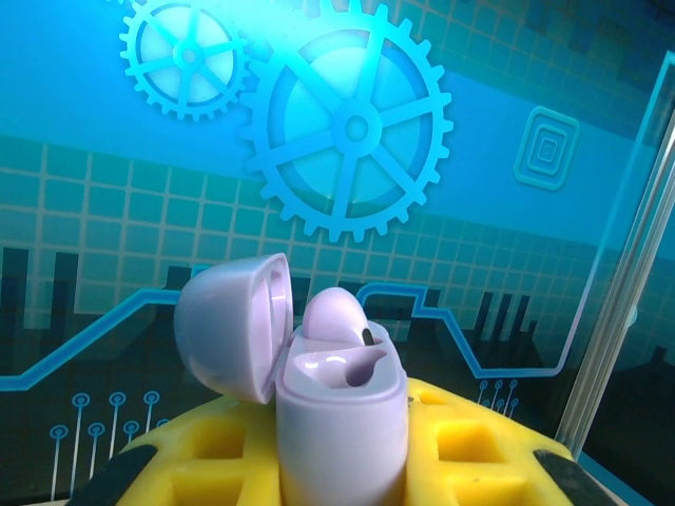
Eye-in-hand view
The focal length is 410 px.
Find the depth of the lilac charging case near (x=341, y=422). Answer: 5.3 centimeters
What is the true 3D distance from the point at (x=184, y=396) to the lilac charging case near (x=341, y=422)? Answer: 52.0 centimeters
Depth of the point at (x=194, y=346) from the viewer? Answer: 6.0 centimeters
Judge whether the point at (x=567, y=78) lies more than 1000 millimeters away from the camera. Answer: No
